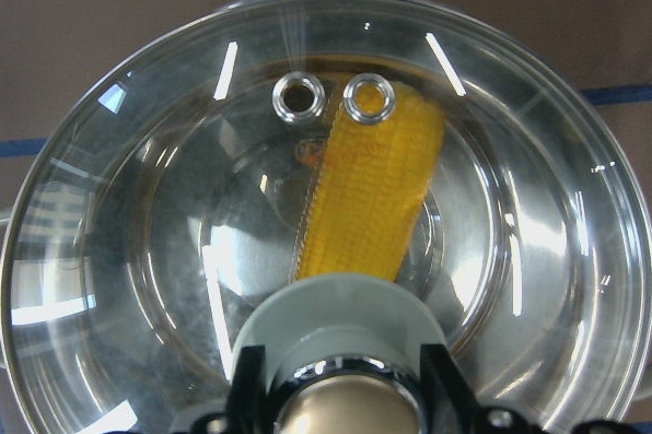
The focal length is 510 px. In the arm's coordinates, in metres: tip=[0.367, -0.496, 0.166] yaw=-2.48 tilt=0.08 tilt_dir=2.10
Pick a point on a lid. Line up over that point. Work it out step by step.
Lid: at (162, 204)
Going straight down, the gripper lands at: (342, 372)
Error right in the picture ≈ -0.079 m
Error up in the picture ≈ 0.036 m
Picture right, in the arm's axes = (cos(yaw), sin(yaw)) = (cos(-2.48), sin(-2.48)) = (-0.789, -0.614)
Picture up, in the arm's axes = (-sin(yaw), cos(yaw)) = (0.614, -0.789)
Move = error right × picture right + error up × picture up = -0.079 × (-0.789, -0.614) + 0.036 × (0.614, -0.789) = (0.084, 0.020) m
Goal = tip + move = (0.367, -0.496) + (0.084, 0.020) = (0.451, -0.476) m
Length of the move = √(0.084² + 0.020²) = 0.086 m
Lined up before moving (within 0.02 m)? 0.086 ≥ 0.02, so no
